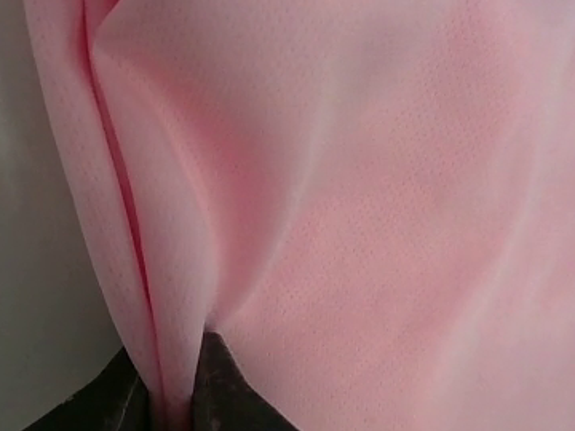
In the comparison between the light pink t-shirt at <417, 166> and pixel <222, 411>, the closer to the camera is pixel <222, 411>.
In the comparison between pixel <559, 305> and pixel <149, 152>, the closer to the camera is pixel <149, 152>.
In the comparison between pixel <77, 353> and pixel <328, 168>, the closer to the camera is pixel <77, 353>.
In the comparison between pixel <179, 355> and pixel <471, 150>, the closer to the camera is pixel <179, 355>.
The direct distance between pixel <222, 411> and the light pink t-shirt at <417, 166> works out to 10.4 centimeters.
